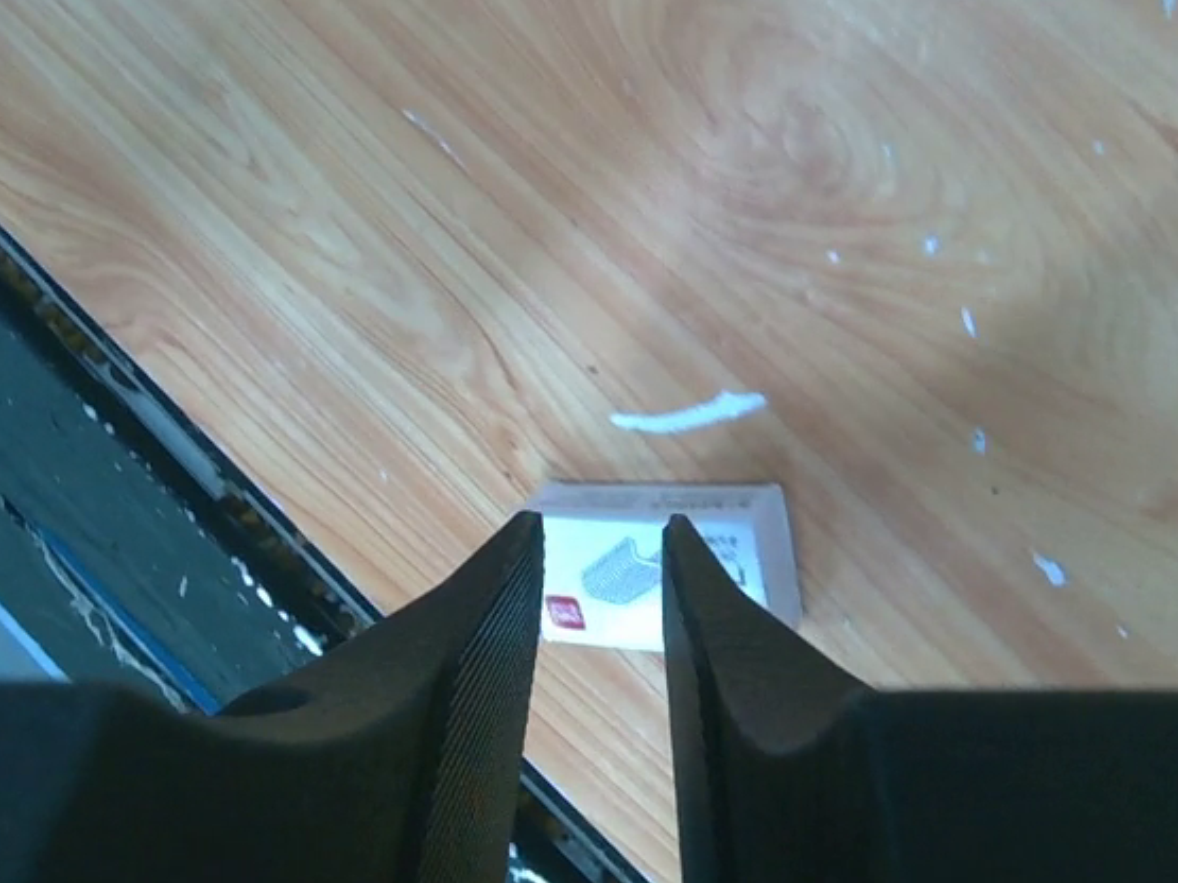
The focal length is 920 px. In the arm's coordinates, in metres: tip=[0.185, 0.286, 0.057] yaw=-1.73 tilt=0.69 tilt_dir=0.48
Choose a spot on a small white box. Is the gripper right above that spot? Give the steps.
Small white box: at (603, 518)
Going straight down, the gripper lands at: (695, 451)
Gap right in the picture ≈ -0.012 m
Gap up in the picture ≈ -0.011 m
Picture right, in the arm's axes = (cos(yaw), sin(yaw)) = (cos(-1.73), sin(-1.73)) = (-0.159, -0.987)
Picture up, in the arm's axes = (-sin(yaw), cos(yaw)) = (0.987, -0.159)
Move = gap right × picture right + gap up × picture up = -0.012 × (-0.159, -0.987) + (-0.011) × (0.987, -0.159) = (-0.009, 0.014) m
Target = tip + move = (0.185, 0.286) + (-0.009, 0.014) = (0.176, 0.300) m
Length of the move = √((-0.009)² + 0.014²) = 0.017 m
Lined up (within 0.02 m)? 0.017 < 0.02, so yes
